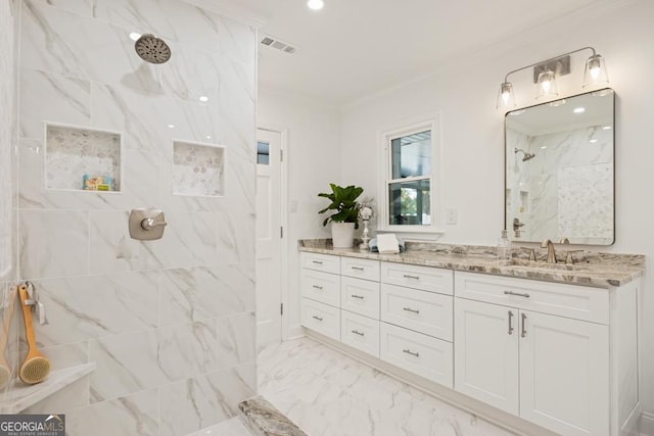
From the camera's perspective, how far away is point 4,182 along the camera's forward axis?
115cm

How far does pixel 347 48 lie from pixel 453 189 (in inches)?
56.6

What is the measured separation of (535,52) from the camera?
2.37 meters

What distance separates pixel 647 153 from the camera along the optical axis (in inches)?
75.2

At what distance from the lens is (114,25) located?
1629 mm

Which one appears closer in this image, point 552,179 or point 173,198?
point 173,198

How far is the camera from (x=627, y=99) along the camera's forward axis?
1.99 m

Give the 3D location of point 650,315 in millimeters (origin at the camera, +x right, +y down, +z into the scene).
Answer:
(1809, 543, 1869)

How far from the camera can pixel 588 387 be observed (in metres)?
1.58

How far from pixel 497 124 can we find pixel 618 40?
0.80 metres

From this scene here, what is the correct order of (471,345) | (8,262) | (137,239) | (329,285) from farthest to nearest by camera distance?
(329,285), (471,345), (137,239), (8,262)

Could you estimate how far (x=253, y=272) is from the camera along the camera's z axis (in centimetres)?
209

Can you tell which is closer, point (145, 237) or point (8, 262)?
point (8, 262)

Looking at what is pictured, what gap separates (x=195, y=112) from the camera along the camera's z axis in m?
1.88

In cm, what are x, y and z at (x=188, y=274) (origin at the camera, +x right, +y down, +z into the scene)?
(-76, 31, 185)

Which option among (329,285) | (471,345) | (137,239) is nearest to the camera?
(137,239)

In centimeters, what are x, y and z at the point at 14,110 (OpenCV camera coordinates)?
(-128, -44, 138)

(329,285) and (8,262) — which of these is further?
(329,285)

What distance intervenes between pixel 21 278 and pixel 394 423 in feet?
6.66

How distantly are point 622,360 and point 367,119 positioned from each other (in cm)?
286

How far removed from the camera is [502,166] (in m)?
2.54

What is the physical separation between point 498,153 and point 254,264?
199cm

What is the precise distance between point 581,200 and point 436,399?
63.5 inches
